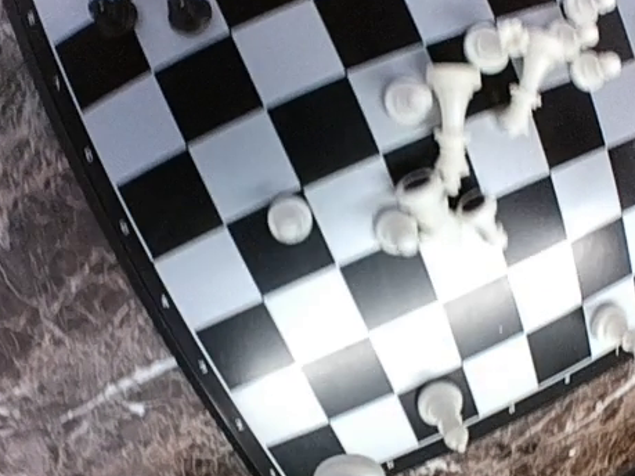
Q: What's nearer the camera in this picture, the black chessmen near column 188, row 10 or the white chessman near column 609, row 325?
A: black chessmen
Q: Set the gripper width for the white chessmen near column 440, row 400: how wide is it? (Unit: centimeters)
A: 1.6
